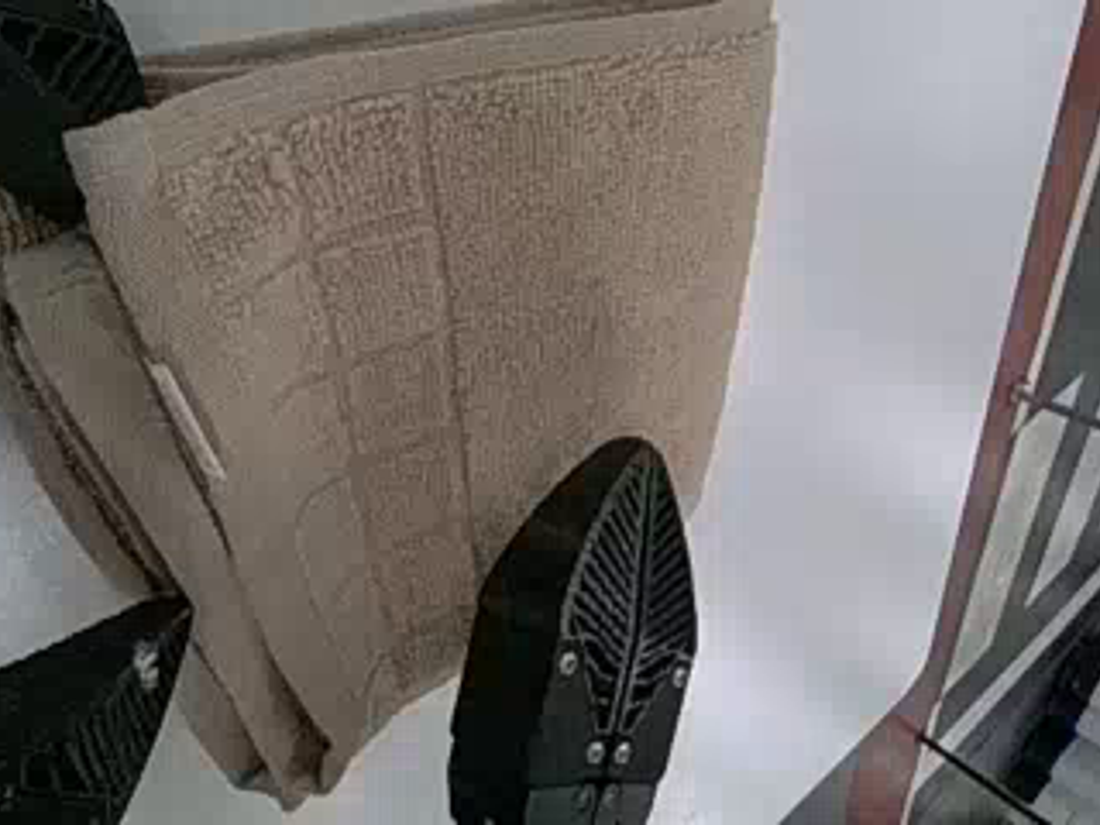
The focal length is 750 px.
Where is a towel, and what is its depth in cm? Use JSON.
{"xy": [390, 293], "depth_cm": 17.9}
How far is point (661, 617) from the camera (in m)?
0.182
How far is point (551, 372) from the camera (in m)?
0.214
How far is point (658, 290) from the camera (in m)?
0.218
